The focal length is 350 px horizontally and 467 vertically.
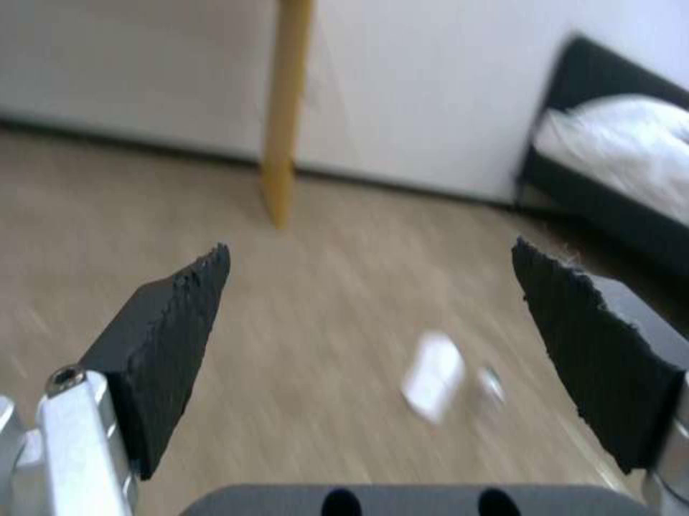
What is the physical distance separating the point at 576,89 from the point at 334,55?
4.907 feet

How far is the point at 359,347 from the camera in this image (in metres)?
0.92

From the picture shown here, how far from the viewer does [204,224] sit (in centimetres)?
118.9

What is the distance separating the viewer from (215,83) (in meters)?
1.44

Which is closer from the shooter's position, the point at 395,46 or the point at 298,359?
the point at 298,359

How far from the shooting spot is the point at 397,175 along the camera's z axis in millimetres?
1876

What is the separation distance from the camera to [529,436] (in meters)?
0.83

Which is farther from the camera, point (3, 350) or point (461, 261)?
point (461, 261)

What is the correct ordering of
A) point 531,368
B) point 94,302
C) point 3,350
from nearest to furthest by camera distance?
1. point 3,350
2. point 94,302
3. point 531,368

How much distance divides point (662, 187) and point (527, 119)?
28.60 inches

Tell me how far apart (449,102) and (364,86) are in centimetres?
49.1

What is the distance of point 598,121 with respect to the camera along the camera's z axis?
1923 mm

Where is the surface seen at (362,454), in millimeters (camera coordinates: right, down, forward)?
(33, 286, 680)

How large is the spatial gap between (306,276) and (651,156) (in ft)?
5.39

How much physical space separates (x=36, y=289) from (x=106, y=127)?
0.76 metres

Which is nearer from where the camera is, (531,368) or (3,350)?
(3,350)

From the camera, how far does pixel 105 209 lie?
43.52 inches

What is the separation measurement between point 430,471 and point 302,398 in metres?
0.28

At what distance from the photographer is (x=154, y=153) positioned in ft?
4.89

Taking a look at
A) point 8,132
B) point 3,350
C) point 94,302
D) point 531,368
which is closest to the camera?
point 3,350

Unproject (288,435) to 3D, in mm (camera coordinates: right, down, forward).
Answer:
(-110, 255, 669)

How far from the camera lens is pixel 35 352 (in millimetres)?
661

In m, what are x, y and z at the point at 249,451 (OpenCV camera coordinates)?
(-0.172, 0.260, 0.623)
